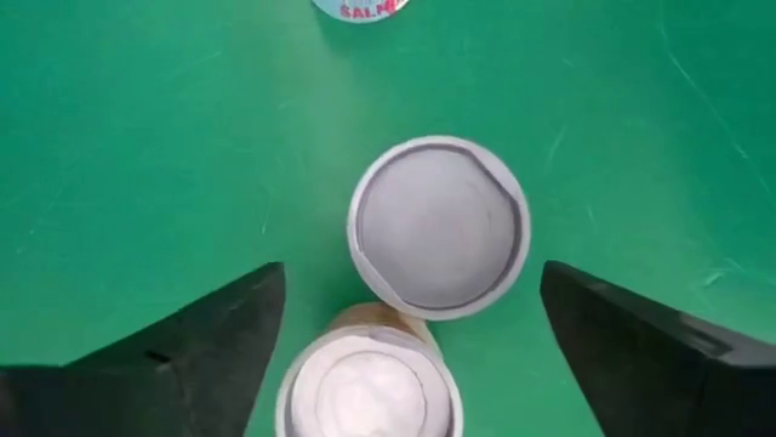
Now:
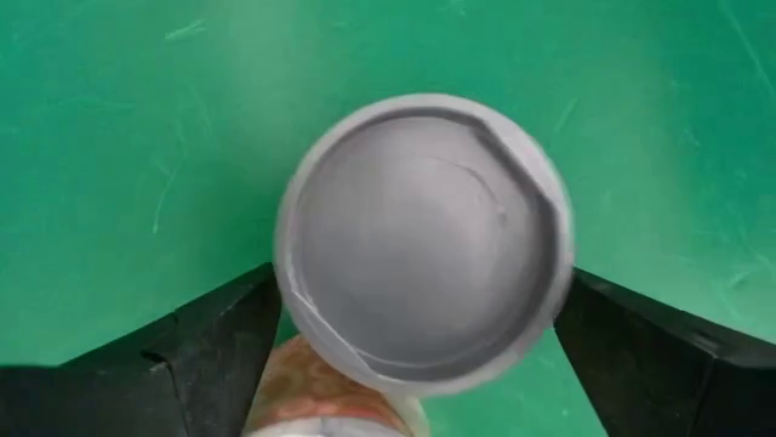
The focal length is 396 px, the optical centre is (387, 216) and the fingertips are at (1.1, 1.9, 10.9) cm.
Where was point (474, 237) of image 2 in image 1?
[470, 224]
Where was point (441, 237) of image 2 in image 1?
[453, 225]
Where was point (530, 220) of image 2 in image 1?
[507, 215]
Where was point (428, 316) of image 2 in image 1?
[444, 275]
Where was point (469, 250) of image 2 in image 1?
[467, 232]
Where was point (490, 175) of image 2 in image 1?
[483, 186]
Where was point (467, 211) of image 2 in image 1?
[466, 208]
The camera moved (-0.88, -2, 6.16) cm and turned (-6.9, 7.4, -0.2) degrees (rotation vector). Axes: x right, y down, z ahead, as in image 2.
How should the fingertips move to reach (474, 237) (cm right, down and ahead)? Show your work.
Match in image 1: (470, 224)
Lens distortion: small
Corrected for the turn = (470, 224) rotated by (6.9, -7.4, 0.2) degrees = (418, 177)
Shift in y = 177 − 237 = -60 px
Pixels from centre = 177 − 216 = -39 px
Depth = (focal length × move down − pixels from centre × move ahead) ÷ shift = (396 × (-2) − (-39) × 6.16) ÷ (-60) = (-792 − (-240.24)) ÷ (-60) = -551.76 ÷ (-60) = 9.2 cm
Right of the camera = (x − centre x) × depth ÷ focal length = (474 − 387) × 9.2 ÷ 396 = 2.0 cm
Down from the camera = (y − centre y) × depth ÷ focal length = (237 − 216) × 9.2 ÷ 396 = 0.5 cm
Offset = (right, down, depth) − fingertips = (2.0, 0.5, 9.2) − (1.1, 1.9, 10.9) = (0.9, -1.4, -1.7) cm
Would the fingertips close on that exact spot? no
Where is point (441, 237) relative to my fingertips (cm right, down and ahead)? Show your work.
Match in image 1: (453, 225)
Lens distortion: small
Corrected for the turn = (453, 225) rotated by (6.9, -7.4, 0.2) degrees = (401, 177)
Shift in y = 177 − 237 = -60 px
Pixels from centre = 177 − 216 = -39 px
Depth = (focal length × move down − pixels from centre × move ahead) ÷ shift = (396 × (-2) − (-39) × 6.16) ÷ (-60) = (-792 − (-240.24)) ÷ (-60) = -551.76 ÷ (-60) = 9.2 cm
Right of the camera = (x − centre x) × depth ÷ focal length = (441 − 387) × 9.2 ÷ 396 = 1.3 cm
Down from the camera = (y − centre y) × depth ÷ focal length = (237 − 216) × 9.2 ÷ 396 = 0.5 cm
Offset = (right, down, depth) − fingertips = (1.3, 0.5, 9.2) − (1.1, 1.9, 10.9) = (0.2, -1.4, -1.7) cm
Would the fingertips close on that exact spot? no
